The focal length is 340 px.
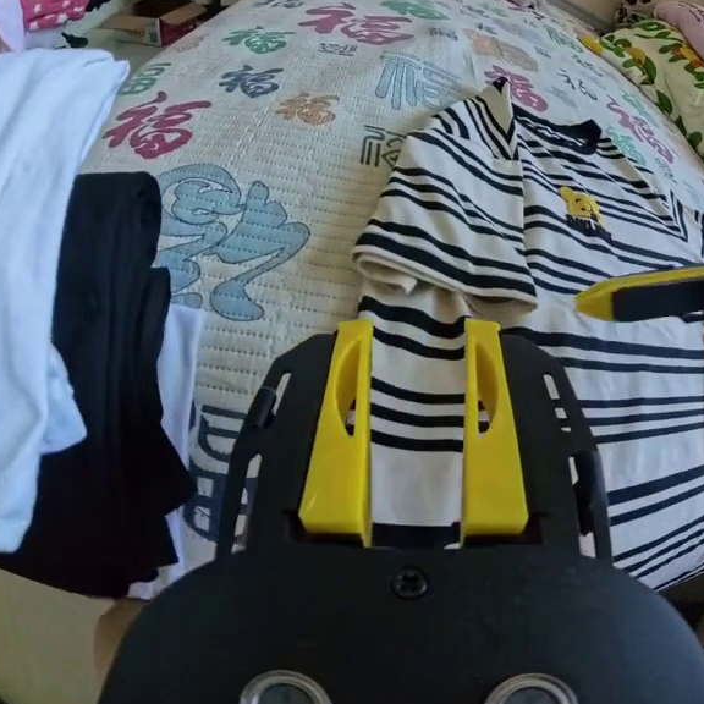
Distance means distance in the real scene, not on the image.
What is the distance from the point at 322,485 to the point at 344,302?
224 millimetres

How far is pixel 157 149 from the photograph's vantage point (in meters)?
0.310

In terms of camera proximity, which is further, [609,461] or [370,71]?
[370,71]

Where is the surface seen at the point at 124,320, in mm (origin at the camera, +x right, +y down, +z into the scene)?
(-125, -13, 167)

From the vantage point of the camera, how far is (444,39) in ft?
1.561

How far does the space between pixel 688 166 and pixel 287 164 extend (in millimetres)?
1082

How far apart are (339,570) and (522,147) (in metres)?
0.530

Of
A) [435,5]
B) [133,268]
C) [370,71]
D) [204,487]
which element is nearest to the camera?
[133,268]

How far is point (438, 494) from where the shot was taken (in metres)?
0.231

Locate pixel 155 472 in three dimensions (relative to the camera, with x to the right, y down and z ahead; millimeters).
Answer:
(-109, 66, 170)

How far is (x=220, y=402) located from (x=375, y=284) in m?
0.154

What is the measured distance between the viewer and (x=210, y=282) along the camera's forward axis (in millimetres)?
278

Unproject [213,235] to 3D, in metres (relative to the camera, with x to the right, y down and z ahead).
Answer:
(-0.128, -0.101, 0.290)

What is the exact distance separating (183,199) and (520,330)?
34.2 cm

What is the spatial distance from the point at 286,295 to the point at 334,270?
0.047 m

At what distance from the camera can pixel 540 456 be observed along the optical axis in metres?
0.069

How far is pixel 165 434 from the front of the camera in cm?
18.3

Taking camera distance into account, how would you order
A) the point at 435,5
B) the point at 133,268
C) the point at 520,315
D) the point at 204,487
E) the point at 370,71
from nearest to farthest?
the point at 133,268, the point at 204,487, the point at 520,315, the point at 370,71, the point at 435,5

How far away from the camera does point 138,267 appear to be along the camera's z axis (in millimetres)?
179

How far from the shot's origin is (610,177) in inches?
16.20

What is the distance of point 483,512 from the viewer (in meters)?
0.063

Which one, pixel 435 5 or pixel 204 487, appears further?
pixel 435 5

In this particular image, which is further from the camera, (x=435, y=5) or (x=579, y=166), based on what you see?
(x=435, y=5)
